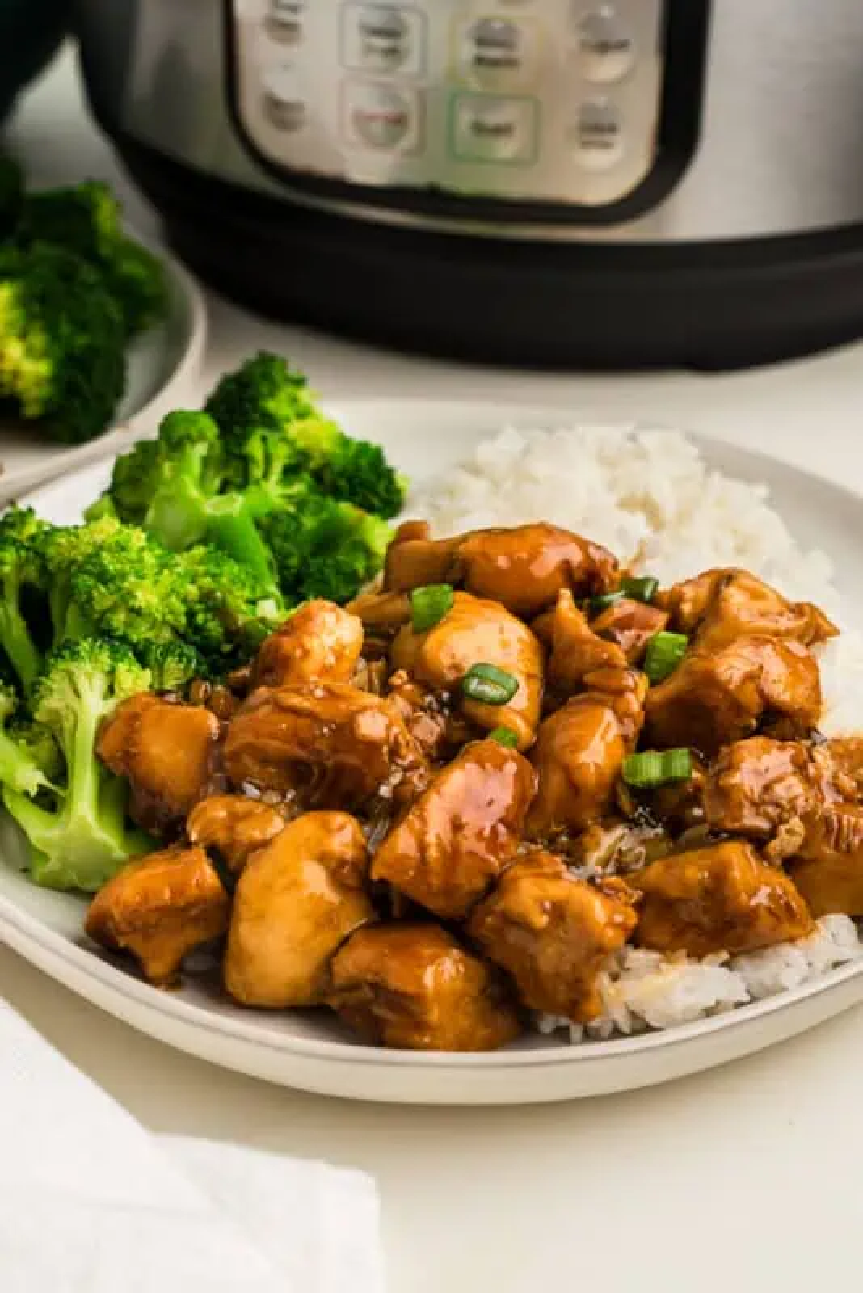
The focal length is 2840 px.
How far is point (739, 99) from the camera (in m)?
0.873
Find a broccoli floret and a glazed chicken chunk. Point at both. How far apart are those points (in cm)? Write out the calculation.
Broccoli floret: pixel (152, 593), depth ≈ 75.3 cm
Glazed chicken chunk: pixel (501, 564), depth ≈ 75.2 cm
Gap across the image ≈ 9.3 cm
Depth gap = 75.3 - 75.2 = 0.1 cm
Straight-line distance = sqrt(gap across the image^2 + depth gap^2) = sqrt(9.3^2 + 0.1^2) = 9.3 cm
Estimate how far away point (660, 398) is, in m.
0.974
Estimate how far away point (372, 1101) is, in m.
0.666
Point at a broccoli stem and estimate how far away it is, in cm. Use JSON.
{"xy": [241, 539], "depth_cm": 80.0}
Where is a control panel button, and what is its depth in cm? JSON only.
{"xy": [495, 130], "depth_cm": 87.6}
